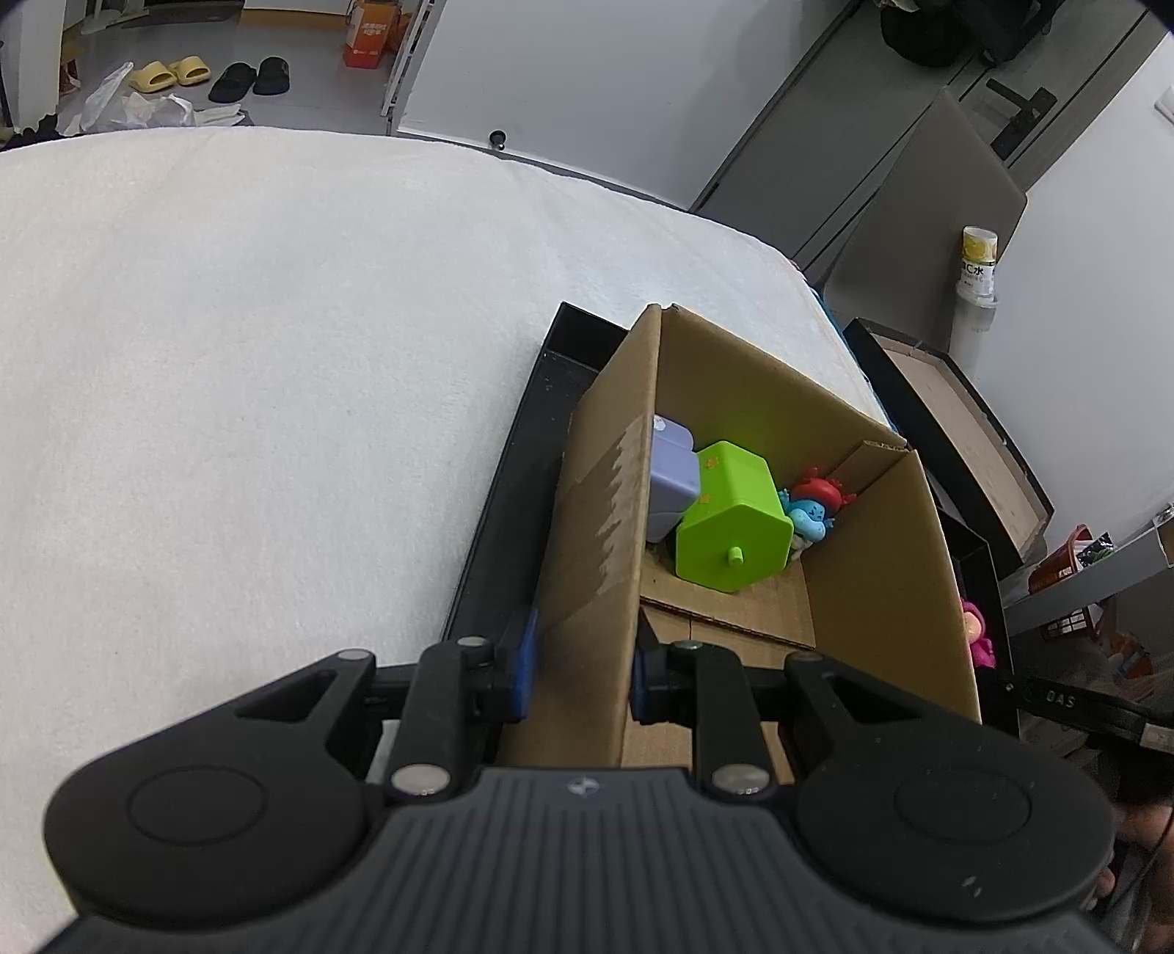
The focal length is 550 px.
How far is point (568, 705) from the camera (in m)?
0.118
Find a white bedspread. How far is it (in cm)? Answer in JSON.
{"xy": [257, 368], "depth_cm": 21.1}
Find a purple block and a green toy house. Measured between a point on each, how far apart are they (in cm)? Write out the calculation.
Purple block: at (672, 478), depth ≈ 21.0 cm
Green toy house: at (731, 525), depth ≈ 21.6 cm
Gap across the image ≈ 3.2 cm
Depth gap = 21.6 − 21.0 = 0.6 cm
Distance = √(gap across the image² + depth gap²) = √(3.2² + 0.6²) = 3.3 cm
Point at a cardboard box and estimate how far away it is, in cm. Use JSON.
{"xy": [874, 544], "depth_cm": 23.0}
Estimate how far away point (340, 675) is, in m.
0.083
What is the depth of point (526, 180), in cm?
39.8
